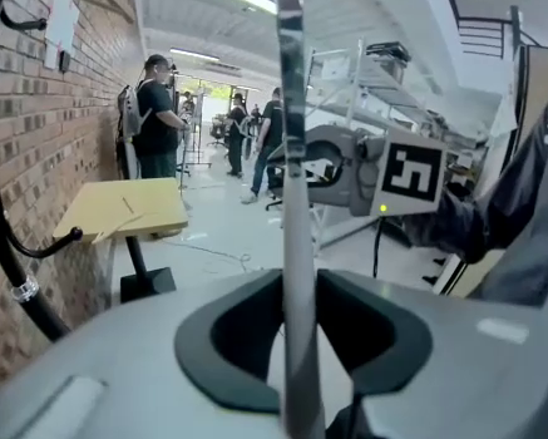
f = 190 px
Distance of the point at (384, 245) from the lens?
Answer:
6.9 feet
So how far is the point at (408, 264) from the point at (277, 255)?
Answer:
4.7 feet
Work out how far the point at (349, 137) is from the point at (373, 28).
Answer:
10.5 feet
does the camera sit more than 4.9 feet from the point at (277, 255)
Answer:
yes
